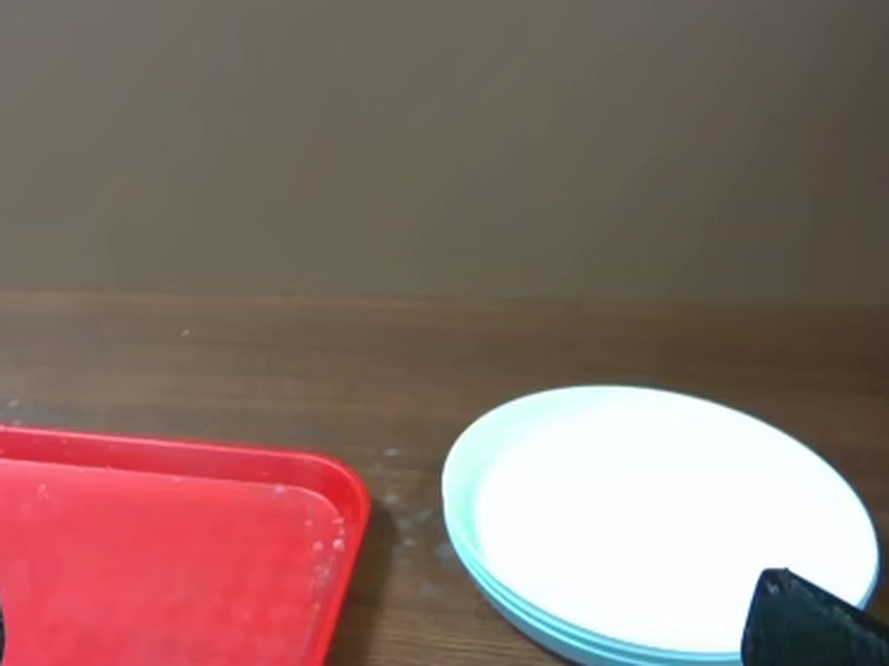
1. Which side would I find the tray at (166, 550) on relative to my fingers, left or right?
left
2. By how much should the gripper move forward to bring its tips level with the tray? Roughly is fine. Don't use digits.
nine inches
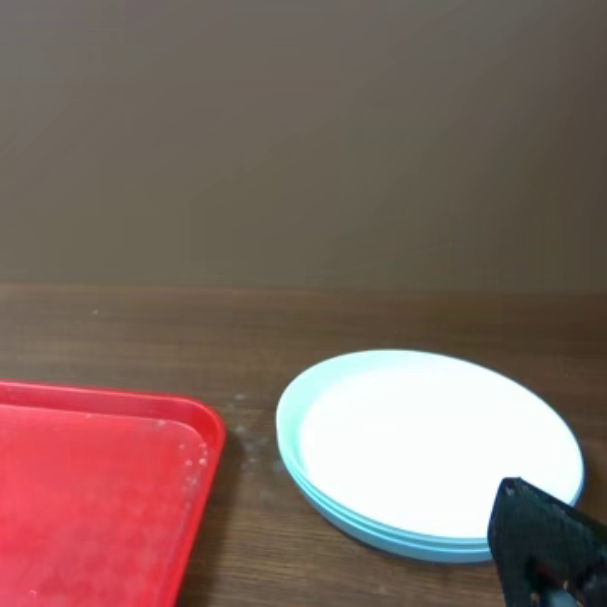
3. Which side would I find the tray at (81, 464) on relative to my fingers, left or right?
left
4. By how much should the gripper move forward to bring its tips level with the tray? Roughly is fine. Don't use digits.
nine inches
